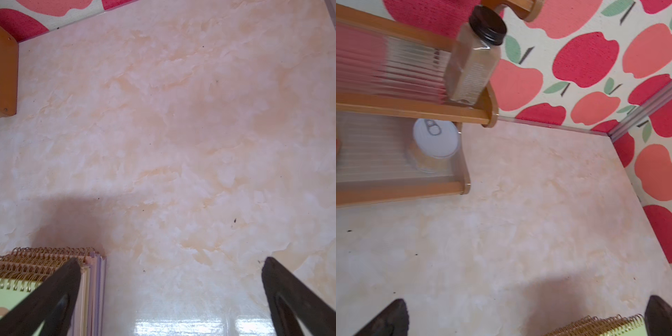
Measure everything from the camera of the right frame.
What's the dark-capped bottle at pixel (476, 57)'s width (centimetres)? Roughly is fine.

5 centimetres

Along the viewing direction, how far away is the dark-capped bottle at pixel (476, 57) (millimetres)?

266 millimetres

